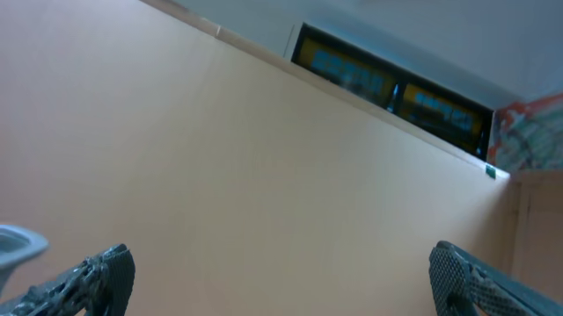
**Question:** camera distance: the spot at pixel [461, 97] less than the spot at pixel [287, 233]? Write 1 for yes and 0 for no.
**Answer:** 0

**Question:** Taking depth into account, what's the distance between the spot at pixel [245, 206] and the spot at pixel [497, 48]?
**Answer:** 2.17 meters

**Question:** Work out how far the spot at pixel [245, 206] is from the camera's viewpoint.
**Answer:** 0.68 meters

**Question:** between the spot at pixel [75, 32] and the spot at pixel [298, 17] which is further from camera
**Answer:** The spot at pixel [298, 17]

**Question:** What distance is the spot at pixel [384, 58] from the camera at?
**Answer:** 2.22 meters

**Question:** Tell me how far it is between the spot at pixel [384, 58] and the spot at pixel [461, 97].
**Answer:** 0.86 meters

